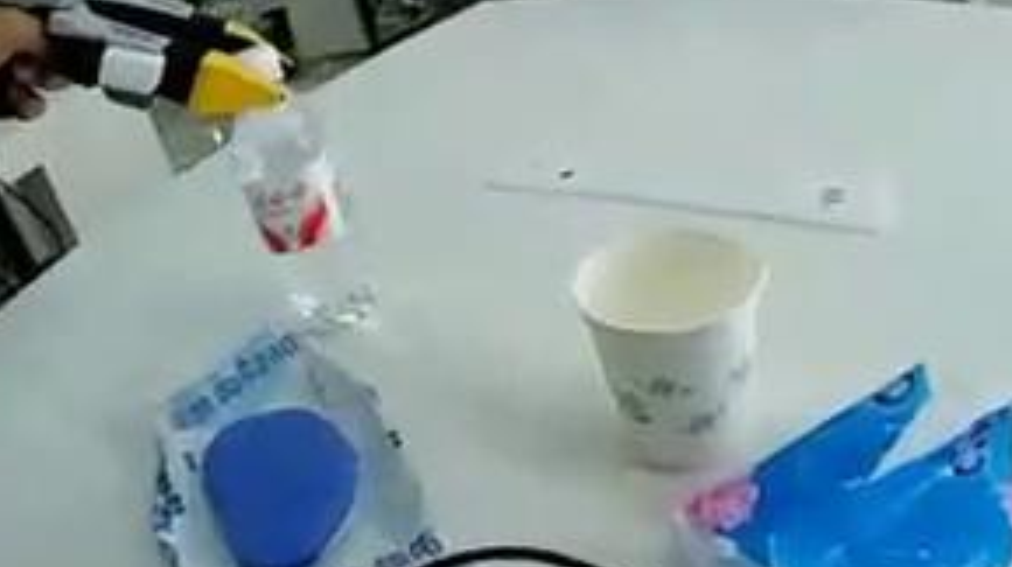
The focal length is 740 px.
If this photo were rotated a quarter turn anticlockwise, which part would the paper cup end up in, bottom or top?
Top.

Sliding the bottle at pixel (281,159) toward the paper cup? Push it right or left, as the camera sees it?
Right.

